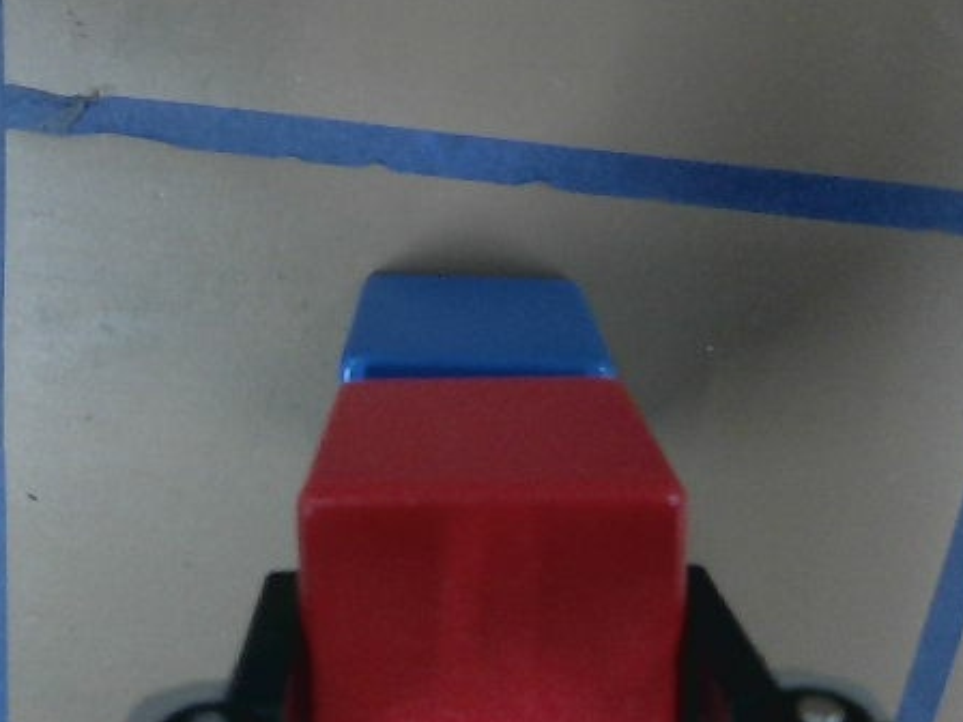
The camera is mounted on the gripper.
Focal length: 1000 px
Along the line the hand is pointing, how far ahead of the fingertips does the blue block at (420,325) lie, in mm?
Approximately 38mm
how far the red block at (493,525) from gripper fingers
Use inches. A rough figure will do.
Approximately 1in
